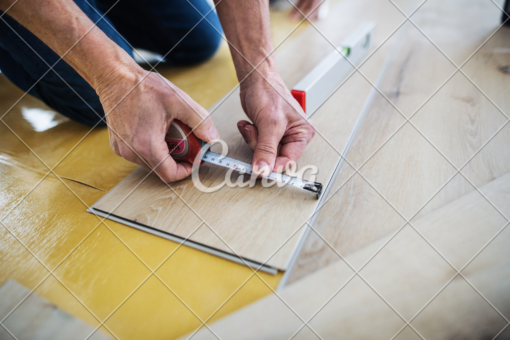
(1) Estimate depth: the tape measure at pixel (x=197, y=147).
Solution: Around 39.0 centimetres
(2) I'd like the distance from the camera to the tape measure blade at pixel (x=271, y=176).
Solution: Around 38.4 centimetres
